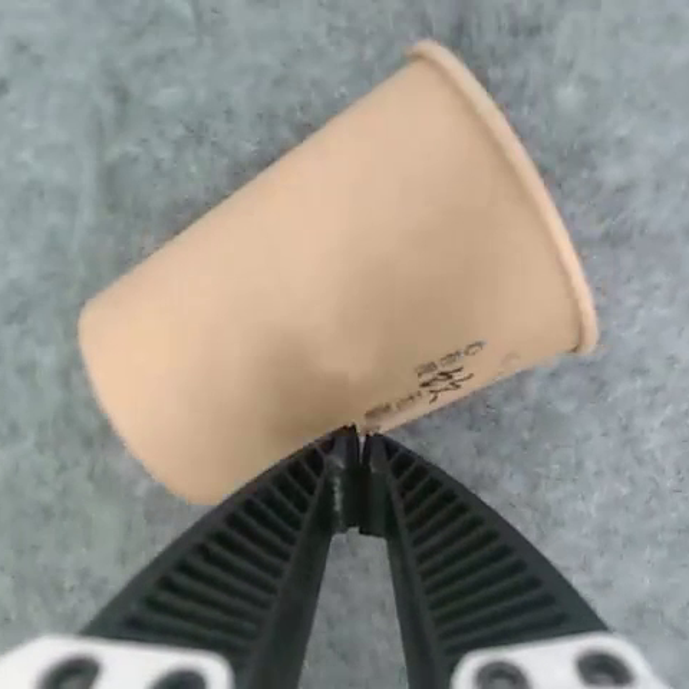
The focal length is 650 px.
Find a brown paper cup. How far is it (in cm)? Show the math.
Pixel: (392, 269)
Opposite edges: (122, 434), (538, 175)
Span in the image = √((538 - 122)² + (434 - 175)²) = 490 px
Actual span ≈ 9.7 cm
Distance = focal length · actual span / span in the image = 650 · 9.7 / 490 = 12.9 cm
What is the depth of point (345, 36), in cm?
17.2
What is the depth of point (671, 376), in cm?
18.1
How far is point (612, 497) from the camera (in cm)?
18.1
